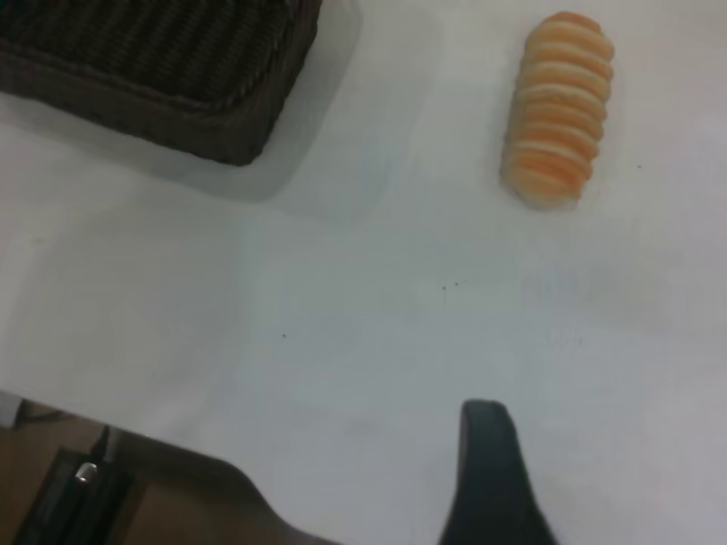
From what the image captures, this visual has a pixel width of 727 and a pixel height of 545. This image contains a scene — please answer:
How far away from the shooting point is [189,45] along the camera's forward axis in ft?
1.712

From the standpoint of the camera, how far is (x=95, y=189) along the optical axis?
19.84 inches

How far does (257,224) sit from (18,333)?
0.175 meters

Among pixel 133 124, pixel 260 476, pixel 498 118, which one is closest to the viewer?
pixel 260 476

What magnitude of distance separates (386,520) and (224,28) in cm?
37.3

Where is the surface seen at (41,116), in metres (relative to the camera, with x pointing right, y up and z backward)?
(-0.239, 0.123, -0.528)

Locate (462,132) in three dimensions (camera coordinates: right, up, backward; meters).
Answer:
(0.077, 0.107, -0.507)

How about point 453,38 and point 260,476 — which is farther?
point 453,38

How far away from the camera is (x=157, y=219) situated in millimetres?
494

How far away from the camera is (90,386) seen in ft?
1.491

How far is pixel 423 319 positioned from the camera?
0.459m

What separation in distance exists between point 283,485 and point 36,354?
0.616 feet

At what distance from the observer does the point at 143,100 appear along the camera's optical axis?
0.407m

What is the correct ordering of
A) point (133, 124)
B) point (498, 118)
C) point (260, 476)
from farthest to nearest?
point (498, 118), point (133, 124), point (260, 476)

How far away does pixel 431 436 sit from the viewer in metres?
0.433

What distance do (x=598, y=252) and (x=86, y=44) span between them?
1.335ft

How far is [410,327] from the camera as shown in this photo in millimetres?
458

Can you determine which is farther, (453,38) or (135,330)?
(453,38)

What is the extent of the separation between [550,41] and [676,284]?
18.8 centimetres

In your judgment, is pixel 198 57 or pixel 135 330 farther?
pixel 198 57

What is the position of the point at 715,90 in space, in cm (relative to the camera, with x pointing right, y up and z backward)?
(26.1, 13.8, -50.9)

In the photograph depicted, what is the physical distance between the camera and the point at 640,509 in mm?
414

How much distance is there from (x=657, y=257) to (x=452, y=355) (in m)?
0.154
